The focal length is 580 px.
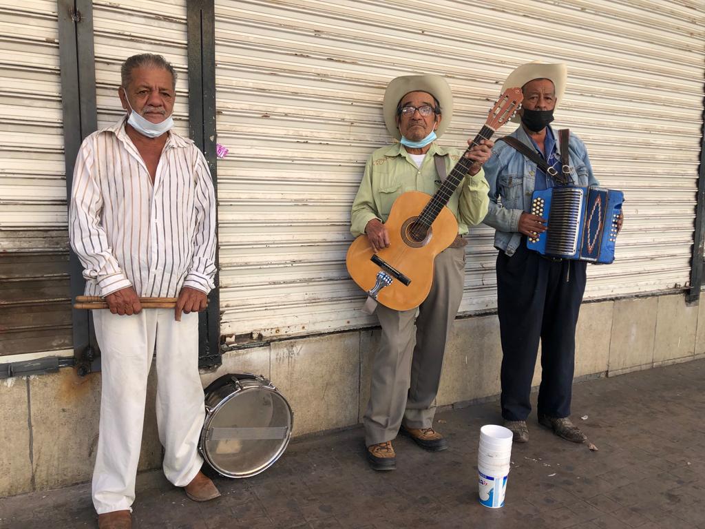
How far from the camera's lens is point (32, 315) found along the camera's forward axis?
3.04 metres

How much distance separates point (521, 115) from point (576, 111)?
44.8 inches

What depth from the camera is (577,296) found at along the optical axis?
3883 mm

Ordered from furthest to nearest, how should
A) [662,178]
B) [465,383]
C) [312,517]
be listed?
[662,178] → [465,383] → [312,517]

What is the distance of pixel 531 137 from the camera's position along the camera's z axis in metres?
3.89

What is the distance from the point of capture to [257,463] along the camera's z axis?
10.9ft

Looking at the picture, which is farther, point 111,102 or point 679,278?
point 679,278

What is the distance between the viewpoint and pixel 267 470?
11.3 ft

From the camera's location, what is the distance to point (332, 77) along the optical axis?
12.0ft

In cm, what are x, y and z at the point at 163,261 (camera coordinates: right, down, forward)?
(-91, -1, 281)

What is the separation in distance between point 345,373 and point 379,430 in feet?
1.76

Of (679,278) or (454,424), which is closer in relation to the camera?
(454,424)

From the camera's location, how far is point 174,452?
3029 millimetres

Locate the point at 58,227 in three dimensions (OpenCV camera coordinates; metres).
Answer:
(-1.52, -0.19, 3.02)

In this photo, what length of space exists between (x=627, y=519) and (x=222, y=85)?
3220 millimetres

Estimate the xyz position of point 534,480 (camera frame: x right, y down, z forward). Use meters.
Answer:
(1.07, 1.27, 3.43)

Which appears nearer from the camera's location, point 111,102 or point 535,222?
point 111,102

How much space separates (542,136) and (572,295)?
1.08m

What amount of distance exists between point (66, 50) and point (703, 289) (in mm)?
6005

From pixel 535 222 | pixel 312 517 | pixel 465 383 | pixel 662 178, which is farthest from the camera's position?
pixel 662 178

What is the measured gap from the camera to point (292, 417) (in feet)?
11.1

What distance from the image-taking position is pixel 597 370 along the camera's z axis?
17.2ft

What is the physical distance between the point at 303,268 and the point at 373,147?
936mm
